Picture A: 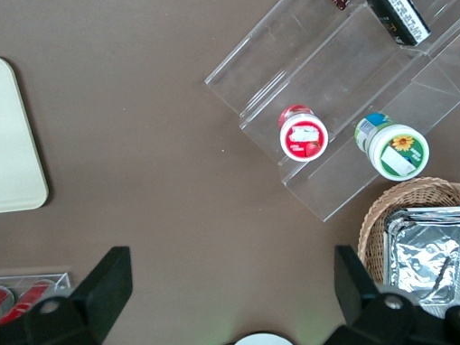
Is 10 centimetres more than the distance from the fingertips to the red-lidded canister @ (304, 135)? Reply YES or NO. NO
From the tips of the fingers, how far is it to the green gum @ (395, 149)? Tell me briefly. 23 centimetres.
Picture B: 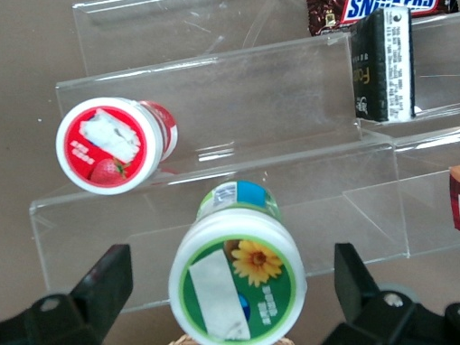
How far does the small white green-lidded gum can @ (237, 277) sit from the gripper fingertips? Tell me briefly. The small white green-lidded gum can @ (237, 277) is 2 centimetres away.
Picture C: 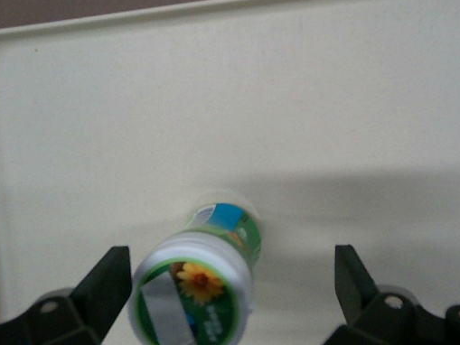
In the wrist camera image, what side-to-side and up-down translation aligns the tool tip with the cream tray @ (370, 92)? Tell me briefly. Go 8 centimetres to the right and 7 centimetres up.
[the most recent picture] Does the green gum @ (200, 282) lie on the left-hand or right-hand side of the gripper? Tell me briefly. For the green gum @ (200, 282), it's left.
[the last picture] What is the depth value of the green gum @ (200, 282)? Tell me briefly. Roughly 15 centimetres.
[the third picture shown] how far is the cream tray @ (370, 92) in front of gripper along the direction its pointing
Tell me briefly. 7 centimetres from the fingertips.
